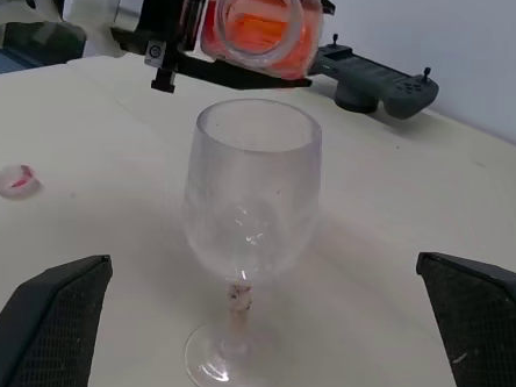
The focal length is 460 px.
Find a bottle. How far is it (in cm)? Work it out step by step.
Pixel: (263, 26)
Endpoints: (208, 5), (318, 38)
Size in pixels = √((318 − 208)² + (38 − 5)²) = 115 px
True size ≈ 5.5 cm
Depth = focal length × true size ÷ size in pixels = 460 × 5.5 ÷ 115 = 22.0 cm
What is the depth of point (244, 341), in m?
0.322
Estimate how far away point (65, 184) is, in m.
0.461
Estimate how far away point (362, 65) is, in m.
0.649
